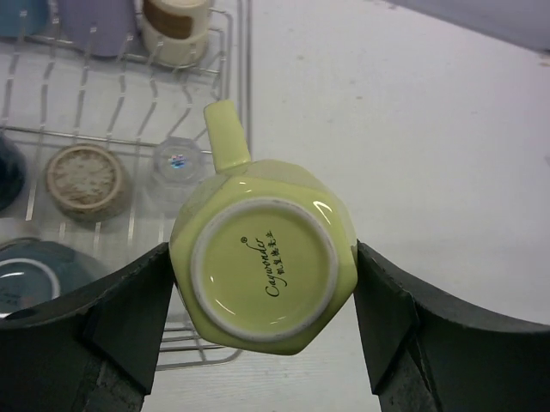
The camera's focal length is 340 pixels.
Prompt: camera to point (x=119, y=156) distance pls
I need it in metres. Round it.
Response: About 0.37 metres

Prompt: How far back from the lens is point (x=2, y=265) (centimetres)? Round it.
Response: About 21 centimetres

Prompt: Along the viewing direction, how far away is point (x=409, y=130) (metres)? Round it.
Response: About 0.53 metres

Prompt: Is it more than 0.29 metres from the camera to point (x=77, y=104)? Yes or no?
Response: Yes

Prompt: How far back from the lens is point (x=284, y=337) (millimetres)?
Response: About 116 millimetres

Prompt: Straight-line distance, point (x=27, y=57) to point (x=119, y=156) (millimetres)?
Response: About 144 millimetres

